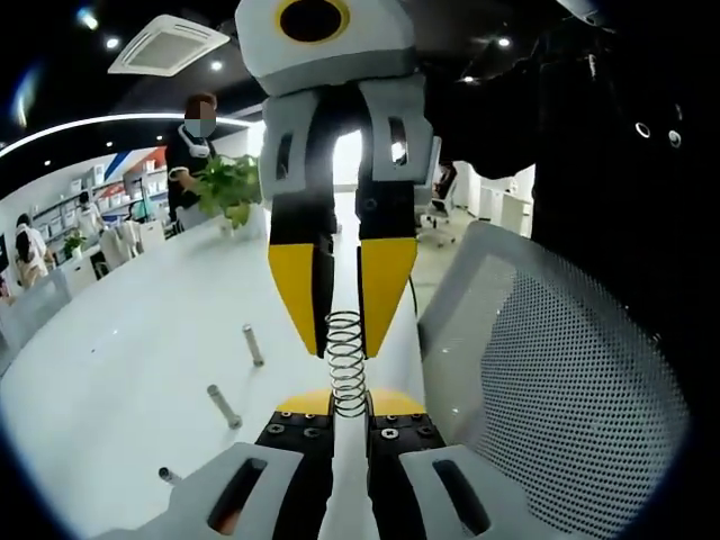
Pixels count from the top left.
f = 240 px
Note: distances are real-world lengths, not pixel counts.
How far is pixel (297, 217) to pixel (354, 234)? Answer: ~26.4 inches
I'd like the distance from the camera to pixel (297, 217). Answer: ~3.6 inches
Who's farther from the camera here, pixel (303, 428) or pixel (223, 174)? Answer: pixel (223, 174)
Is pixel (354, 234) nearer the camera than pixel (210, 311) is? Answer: no
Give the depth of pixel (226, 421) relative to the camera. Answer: ~7.4 inches
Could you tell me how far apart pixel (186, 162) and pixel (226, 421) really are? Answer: ~59.6 inches
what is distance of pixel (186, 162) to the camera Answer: ~41.5 inches
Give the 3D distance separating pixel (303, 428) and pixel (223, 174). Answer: ~31.8 inches
